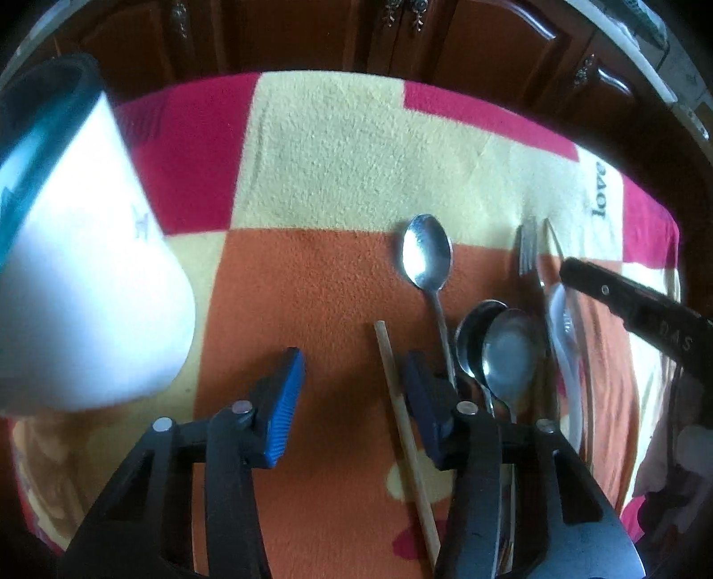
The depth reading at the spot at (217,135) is 5 inches.
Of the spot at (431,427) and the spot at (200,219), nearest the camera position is the spot at (431,427).
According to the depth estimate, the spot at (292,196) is 6 inches from the camera.
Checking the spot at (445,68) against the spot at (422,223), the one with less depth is the spot at (422,223).
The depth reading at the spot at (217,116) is 5 inches.
